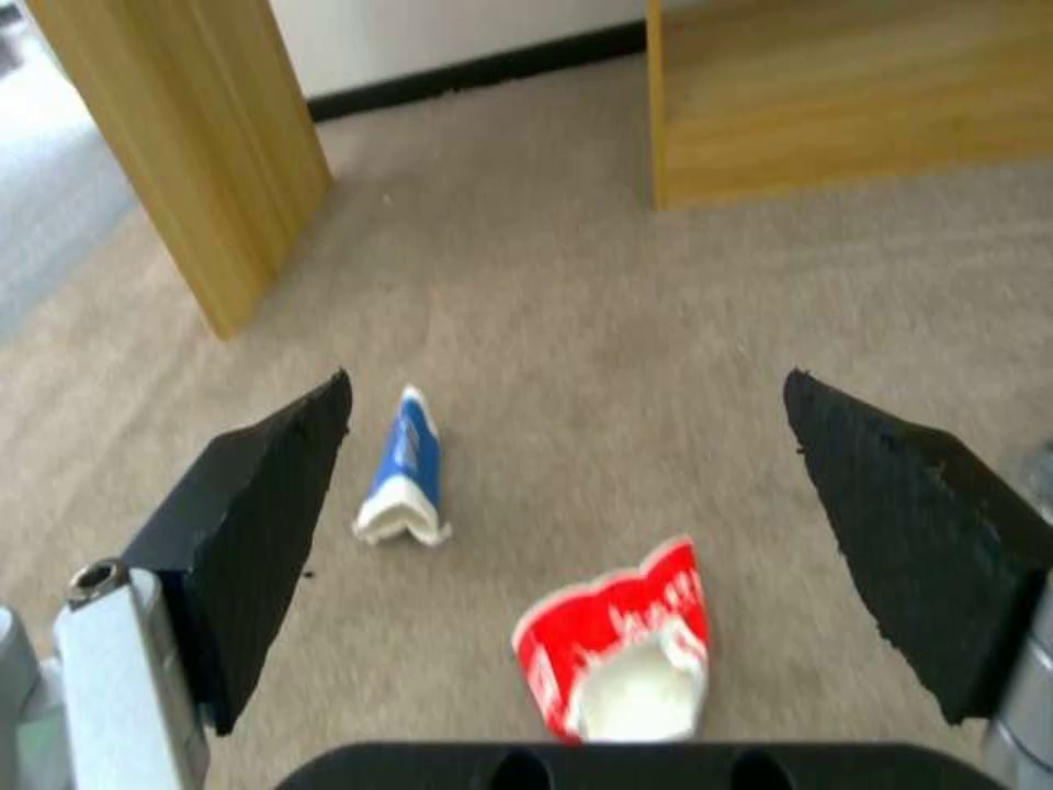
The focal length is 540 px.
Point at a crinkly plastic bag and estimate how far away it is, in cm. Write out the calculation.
Pixel: (612, 651)
Opposite edges: (537, 702), (708, 625)
Apparent size = sqrt((708 - 537)^2 + (702 - 625)^2) = 188 px
Real size: about 12.5 cm
Distance from the camera = focal length * real size / apparent size = 540 * 12.5 / 188 = 35.9 cm
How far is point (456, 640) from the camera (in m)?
0.439
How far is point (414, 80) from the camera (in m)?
1.196
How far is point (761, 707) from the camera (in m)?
0.357
